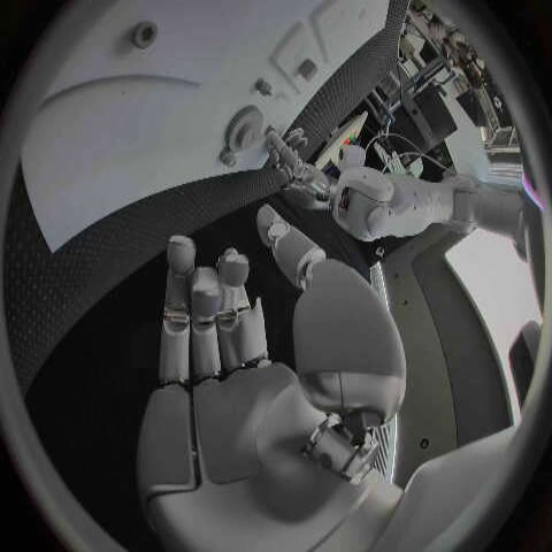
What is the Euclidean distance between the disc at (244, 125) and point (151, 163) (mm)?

~118 mm

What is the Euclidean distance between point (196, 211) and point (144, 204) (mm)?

~124 mm

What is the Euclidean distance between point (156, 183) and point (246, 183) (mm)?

~253 mm

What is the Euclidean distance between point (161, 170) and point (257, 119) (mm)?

~131 mm

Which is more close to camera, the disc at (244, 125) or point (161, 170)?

point (161, 170)

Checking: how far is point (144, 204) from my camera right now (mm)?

~141 mm

